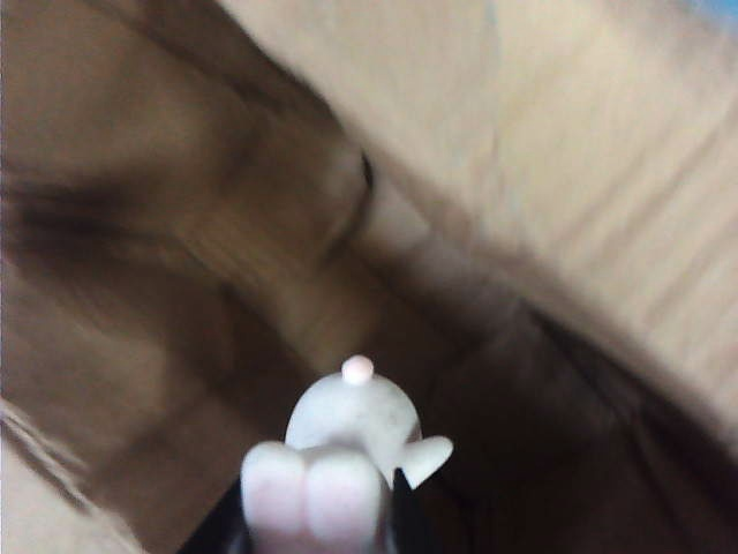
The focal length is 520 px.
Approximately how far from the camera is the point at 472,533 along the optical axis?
197mm

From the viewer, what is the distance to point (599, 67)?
0.089 meters

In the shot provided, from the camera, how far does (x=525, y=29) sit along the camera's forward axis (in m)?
0.091

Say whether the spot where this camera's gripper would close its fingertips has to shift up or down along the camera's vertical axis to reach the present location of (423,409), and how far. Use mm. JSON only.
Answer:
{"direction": "down", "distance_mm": 22}

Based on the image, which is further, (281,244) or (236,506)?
(281,244)

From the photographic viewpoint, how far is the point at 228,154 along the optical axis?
0.226 metres

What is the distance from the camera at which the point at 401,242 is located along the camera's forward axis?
9.11 inches

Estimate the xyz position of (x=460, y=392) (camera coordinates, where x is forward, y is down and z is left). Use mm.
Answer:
(228, 51, -37)

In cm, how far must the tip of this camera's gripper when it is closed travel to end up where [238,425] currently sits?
6.5

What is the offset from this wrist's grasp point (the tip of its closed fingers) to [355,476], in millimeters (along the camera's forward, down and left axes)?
(-12, -5, -6)

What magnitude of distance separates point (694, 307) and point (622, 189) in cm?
2.2

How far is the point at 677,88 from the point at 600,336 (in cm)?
4.4

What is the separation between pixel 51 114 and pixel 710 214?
159mm

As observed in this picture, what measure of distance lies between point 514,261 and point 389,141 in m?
0.033

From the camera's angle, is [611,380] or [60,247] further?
[611,380]

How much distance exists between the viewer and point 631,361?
95 mm

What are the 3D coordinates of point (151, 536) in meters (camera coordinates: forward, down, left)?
(0.119, 0.059, 0.051)

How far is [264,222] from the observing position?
0.788 ft

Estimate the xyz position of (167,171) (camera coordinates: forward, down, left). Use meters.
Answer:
(0.202, -0.040, 0.080)

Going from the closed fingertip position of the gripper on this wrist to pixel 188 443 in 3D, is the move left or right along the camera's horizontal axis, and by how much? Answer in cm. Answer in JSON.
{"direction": "left", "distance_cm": 3.9}

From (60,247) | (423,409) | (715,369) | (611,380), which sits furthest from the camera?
(423,409)

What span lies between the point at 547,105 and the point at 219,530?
0.284ft

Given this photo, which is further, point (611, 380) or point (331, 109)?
point (611, 380)

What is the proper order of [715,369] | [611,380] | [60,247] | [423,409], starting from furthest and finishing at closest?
[423,409]
[611,380]
[60,247]
[715,369]

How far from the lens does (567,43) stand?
0.090m

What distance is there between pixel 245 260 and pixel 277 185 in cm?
3.8

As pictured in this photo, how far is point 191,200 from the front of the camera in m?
0.229
